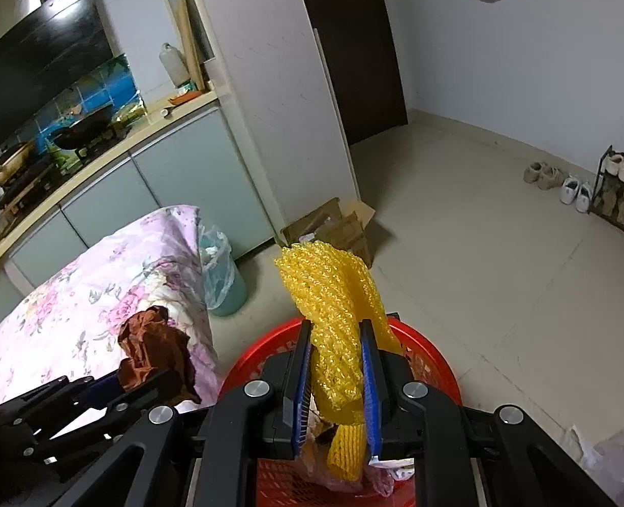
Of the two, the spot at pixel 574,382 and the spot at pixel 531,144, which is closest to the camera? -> the spot at pixel 574,382
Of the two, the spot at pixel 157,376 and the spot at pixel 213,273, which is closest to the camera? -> the spot at pixel 157,376
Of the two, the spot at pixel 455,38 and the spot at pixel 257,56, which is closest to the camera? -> the spot at pixel 257,56
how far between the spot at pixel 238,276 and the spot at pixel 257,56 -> 82.0 cm
